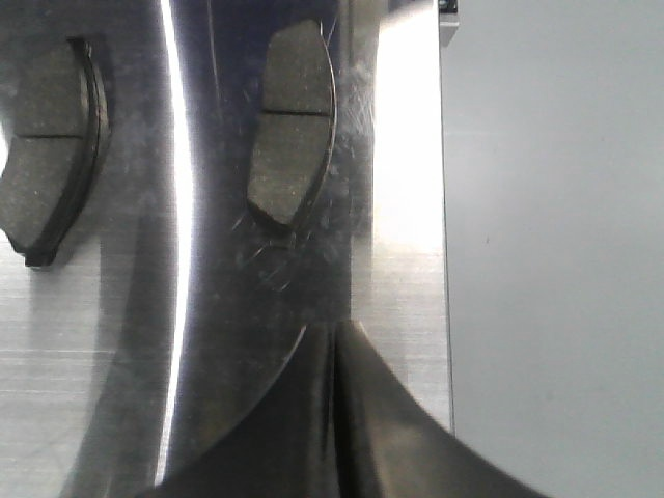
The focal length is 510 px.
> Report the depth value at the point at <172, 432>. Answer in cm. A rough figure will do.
Roughly 22 centimetres
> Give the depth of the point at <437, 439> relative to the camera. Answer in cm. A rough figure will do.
Roughly 7 centimetres
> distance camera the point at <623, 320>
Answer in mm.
Roughly 961 millimetres
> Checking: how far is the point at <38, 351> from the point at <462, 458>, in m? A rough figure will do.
Roughly 0.23 metres
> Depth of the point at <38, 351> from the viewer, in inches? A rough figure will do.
Roughly 9 inches
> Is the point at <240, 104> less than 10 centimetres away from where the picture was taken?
No
